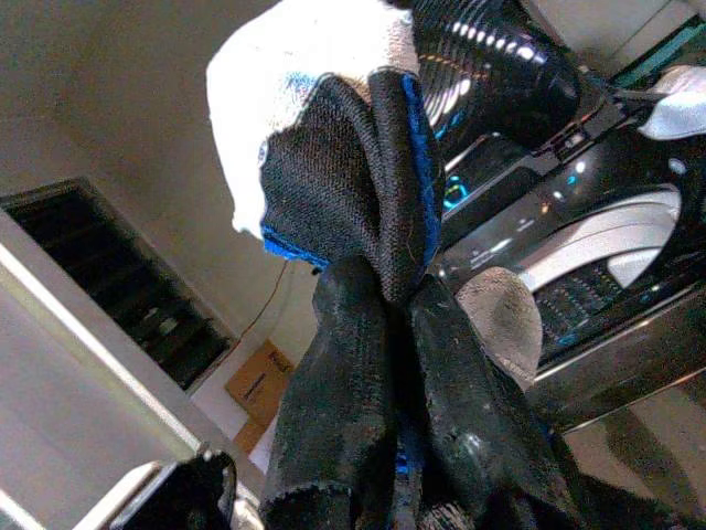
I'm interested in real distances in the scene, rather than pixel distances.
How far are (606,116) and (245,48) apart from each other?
61.3 cm

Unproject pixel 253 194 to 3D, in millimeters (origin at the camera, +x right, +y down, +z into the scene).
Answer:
(-27, -18, 121)

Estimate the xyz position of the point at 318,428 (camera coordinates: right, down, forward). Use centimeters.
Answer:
(-0.5, 2.2, 5.9)

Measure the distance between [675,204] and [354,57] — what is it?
0.557 meters

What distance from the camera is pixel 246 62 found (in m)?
0.119

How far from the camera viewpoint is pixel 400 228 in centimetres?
8.4

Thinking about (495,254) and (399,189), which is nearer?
(399,189)

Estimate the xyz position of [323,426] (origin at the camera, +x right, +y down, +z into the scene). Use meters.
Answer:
(-0.004, 0.022, 0.059)

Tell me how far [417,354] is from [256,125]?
0.249ft

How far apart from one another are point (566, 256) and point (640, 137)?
0.574ft

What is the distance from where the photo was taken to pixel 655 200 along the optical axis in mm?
541

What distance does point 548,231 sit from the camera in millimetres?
649

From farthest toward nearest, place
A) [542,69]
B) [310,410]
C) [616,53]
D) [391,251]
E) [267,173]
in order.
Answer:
[616,53], [542,69], [267,173], [391,251], [310,410]

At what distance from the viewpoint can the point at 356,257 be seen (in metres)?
0.094

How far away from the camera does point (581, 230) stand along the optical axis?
619 mm

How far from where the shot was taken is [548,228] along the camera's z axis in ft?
2.131

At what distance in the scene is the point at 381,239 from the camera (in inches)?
3.43

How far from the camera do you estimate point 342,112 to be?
9.8 centimetres

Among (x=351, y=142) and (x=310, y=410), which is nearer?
(x=310, y=410)

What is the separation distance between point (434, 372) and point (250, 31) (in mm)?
105

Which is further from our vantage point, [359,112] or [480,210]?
[480,210]

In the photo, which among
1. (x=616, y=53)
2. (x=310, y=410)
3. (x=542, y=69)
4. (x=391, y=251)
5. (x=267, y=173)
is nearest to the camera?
(x=310, y=410)

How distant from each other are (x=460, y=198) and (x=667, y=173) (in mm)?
271
